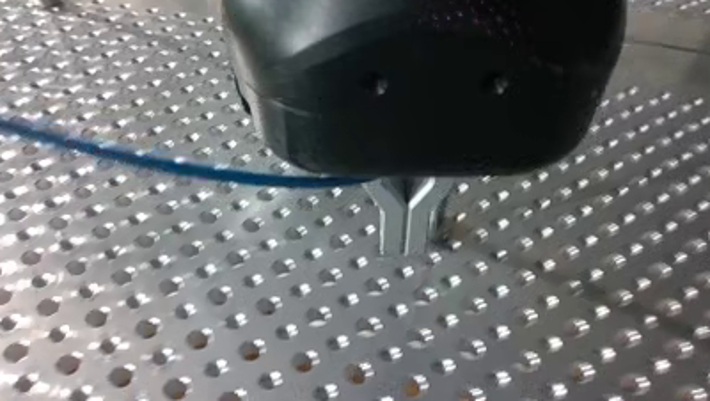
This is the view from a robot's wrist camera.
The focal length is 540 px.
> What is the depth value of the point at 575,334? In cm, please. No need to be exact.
~21 centimetres
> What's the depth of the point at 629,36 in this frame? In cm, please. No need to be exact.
~39 centimetres
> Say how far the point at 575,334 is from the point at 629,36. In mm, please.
~275 millimetres
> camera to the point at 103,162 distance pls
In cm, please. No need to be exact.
~27 centimetres
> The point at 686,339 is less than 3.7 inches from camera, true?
no
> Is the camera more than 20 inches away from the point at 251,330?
no
